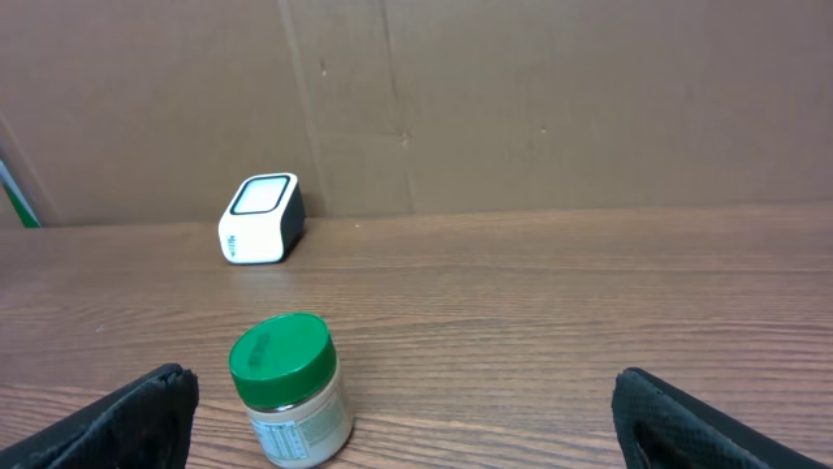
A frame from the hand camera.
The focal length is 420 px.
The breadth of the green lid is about 2.4 inches.
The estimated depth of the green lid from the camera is 10.4 inches.
